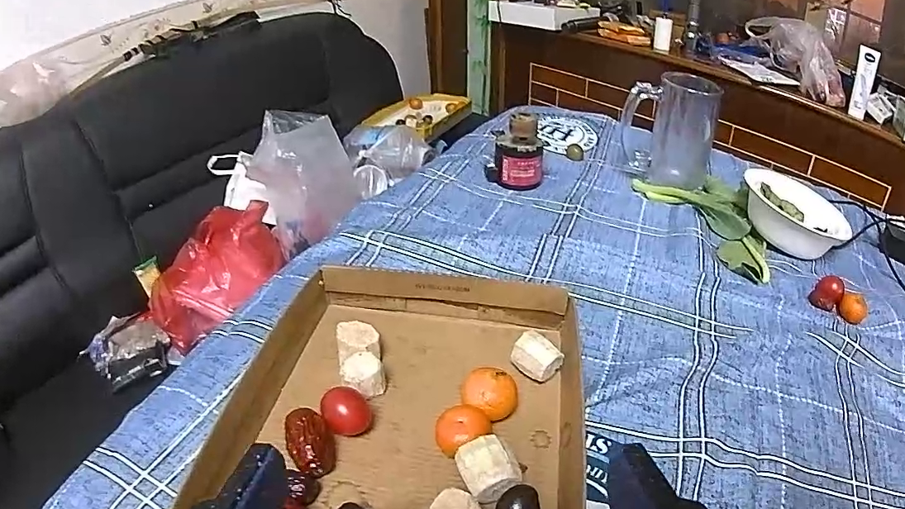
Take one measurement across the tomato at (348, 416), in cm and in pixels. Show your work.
Physical size ≈ 3.3 cm
Opposite edges: (334, 387), (358, 435)
Apparent size = √((358 − 334)² + (435 − 387)²) = 54 px
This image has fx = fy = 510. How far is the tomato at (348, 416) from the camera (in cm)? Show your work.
Distance from the camera = focal length × physical size ÷ apparent size = 510 × 3.3 ÷ 54 = 31.2 cm
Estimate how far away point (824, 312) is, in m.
0.40
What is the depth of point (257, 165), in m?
0.81
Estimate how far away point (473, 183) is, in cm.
59.2
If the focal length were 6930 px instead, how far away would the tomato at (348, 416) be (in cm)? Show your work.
Distance from the camera = focal length × physical size ÷ apparent size = 6930 × 3.3 ÷ 54 = 423.5 cm
